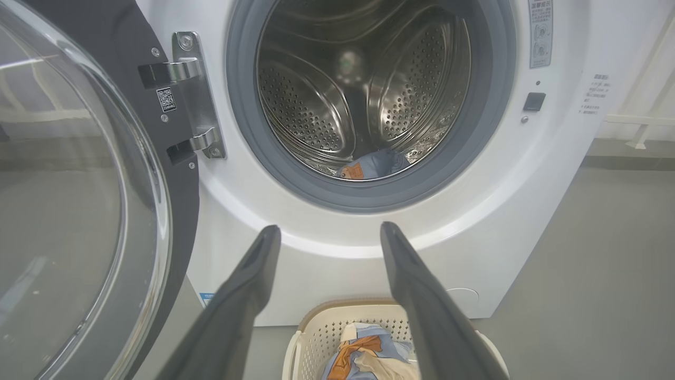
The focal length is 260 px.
I'd like the distance from the camera to the spot at column 145, row 195. A rough figure will do. Don't use digits.

Seventeen centimetres.

depth from camera for the white washing machine at column 527, row 222
A rough figure will do. Don't use digits.

Forty centimetres.

Give me the range from the camera to the spot at column 360, row 348. A rough figure will do. Don't use digits.

Forty-four centimetres.

Please report the distance between the lens and the cream basket at column 316, row 333. A rough figure will do. Don't use digits.

Forty-five centimetres.

